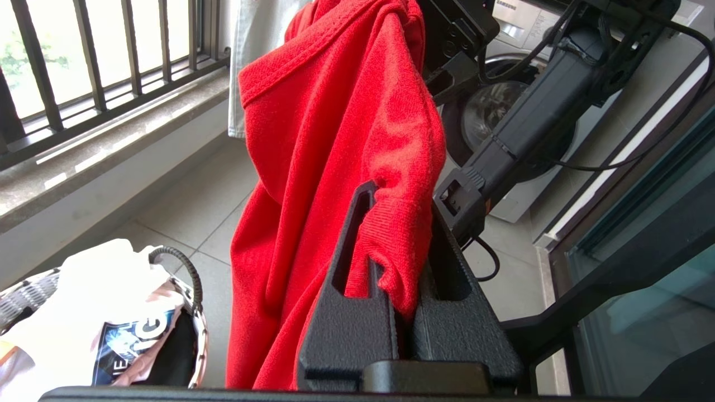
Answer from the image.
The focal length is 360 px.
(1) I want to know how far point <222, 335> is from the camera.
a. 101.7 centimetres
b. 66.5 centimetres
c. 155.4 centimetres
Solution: a
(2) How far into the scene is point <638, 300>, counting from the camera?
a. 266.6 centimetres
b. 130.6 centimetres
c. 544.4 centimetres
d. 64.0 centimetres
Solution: b
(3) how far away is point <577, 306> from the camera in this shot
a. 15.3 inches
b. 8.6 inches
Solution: b
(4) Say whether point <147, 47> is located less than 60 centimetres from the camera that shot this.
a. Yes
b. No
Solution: b
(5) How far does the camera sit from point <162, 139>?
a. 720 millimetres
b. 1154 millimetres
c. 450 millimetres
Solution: b
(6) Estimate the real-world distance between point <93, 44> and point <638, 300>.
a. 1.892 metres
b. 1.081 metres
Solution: a
